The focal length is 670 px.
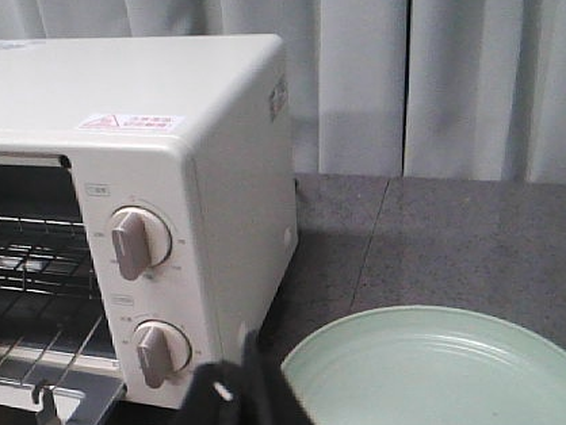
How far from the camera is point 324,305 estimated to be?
1.760 feet

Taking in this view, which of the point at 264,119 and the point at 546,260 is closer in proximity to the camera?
the point at 264,119

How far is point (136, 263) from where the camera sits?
1.092 feet

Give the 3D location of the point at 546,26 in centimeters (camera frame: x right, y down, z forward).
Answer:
(23.6, -16.8, 63.5)

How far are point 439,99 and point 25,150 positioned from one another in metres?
0.46

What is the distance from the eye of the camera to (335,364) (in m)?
0.45

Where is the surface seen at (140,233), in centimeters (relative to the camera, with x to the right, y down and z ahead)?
(-7.2, 1.1, 33.3)

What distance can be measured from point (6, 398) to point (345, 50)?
45.4 centimetres

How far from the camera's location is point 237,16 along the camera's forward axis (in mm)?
685

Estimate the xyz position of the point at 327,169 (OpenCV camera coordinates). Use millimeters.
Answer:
(48, -47, 748)

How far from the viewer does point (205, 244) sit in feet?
1.15

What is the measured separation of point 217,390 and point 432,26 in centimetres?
60.0

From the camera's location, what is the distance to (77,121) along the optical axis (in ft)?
1.15

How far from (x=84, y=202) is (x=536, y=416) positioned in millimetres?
294

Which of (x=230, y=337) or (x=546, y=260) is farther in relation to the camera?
(x=546, y=260)

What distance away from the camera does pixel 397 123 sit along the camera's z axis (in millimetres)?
704

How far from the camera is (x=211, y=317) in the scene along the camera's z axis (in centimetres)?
36.6

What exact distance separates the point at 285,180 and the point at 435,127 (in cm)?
24.8

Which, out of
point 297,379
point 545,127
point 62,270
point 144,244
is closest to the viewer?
point 144,244

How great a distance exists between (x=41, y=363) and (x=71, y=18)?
0.45 m

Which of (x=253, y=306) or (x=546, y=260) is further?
(x=546, y=260)

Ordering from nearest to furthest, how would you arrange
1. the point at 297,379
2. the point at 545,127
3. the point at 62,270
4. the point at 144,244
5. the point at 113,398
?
the point at 144,244 < the point at 113,398 < the point at 297,379 < the point at 62,270 < the point at 545,127

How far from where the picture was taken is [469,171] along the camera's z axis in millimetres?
715
